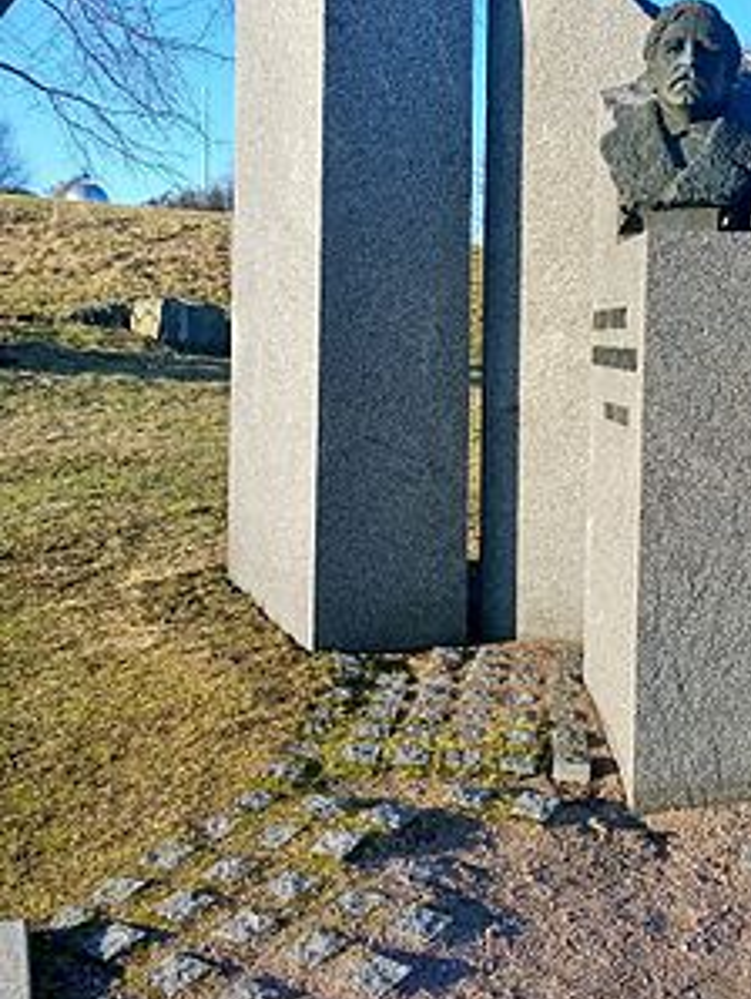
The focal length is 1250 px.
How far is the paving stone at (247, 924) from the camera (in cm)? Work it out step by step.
Edges: (219, 938), (272, 913)
Real size ≈ 13.8 cm
Size in the image = √((272 - 219)² + (938 - 913)²) = 59 px
Distance = focal length × real size / size in the image = 1250 × 13.8 / 59 = 292.4 cm
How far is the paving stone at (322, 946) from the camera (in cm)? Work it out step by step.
Edges: (293, 960), (341, 934)
Real size ≈ 12.5 cm
Size in the image = √((341 - 293)² + (960 - 934)²) = 55 px
Distance = focal length × real size / size in the image = 1250 × 12.5 / 55 = 284.1 cm
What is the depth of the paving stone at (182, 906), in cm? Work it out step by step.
Edges: (164, 921), (209, 893)
Real size ≈ 13.1 cm
Size in the image = √((209 - 164)² + (921 - 893)²) = 53 px
Distance = focal length × real size / size in the image = 1250 × 13.1 / 53 = 309.0 cm
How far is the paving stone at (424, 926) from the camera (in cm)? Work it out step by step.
Edges: (396, 924), (452, 924)
Real size ≈ 13.1 cm
Size in the image = 452 - 396 = 56 px
Distance = focal length × real size / size in the image = 1250 × 13.1 / 56 = 292.4 cm
